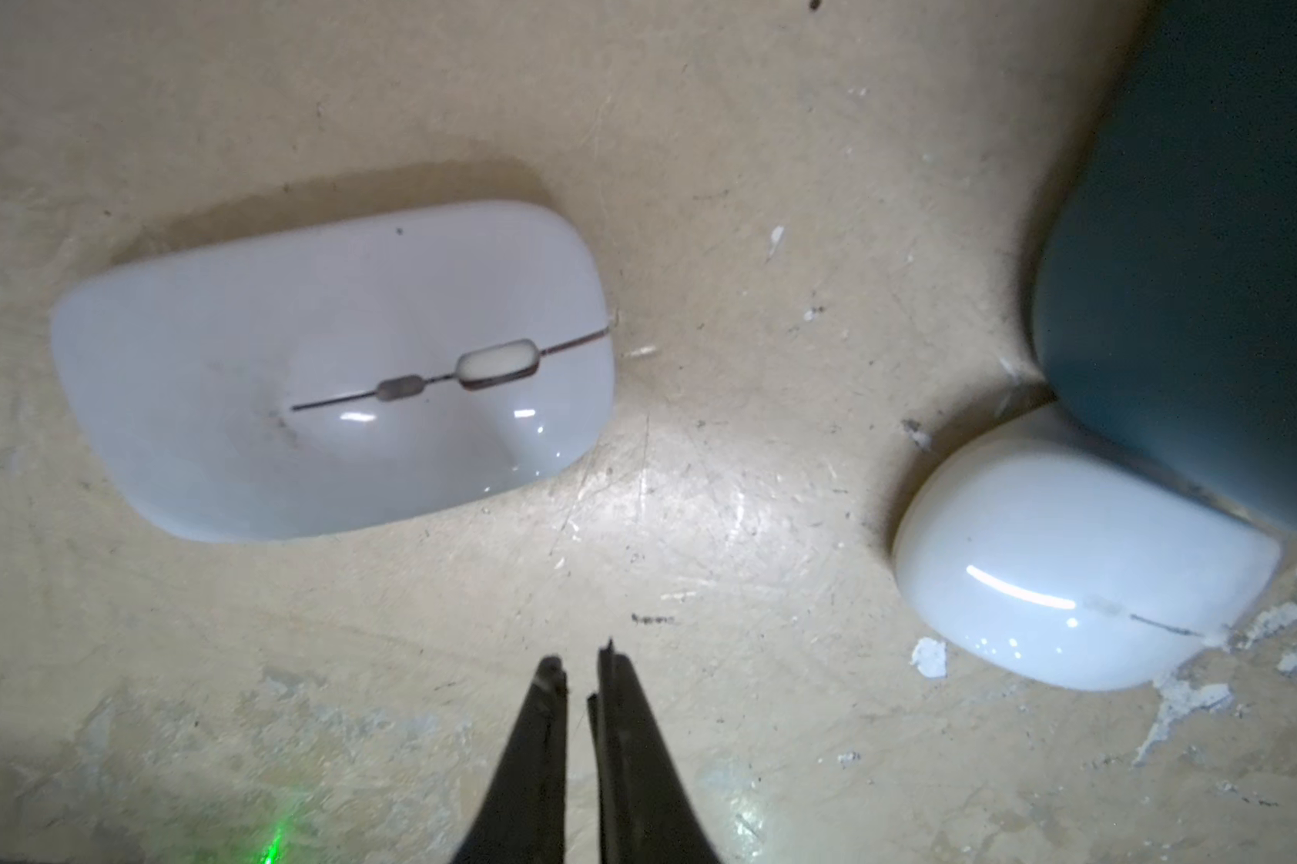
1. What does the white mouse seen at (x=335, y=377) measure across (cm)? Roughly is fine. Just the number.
6
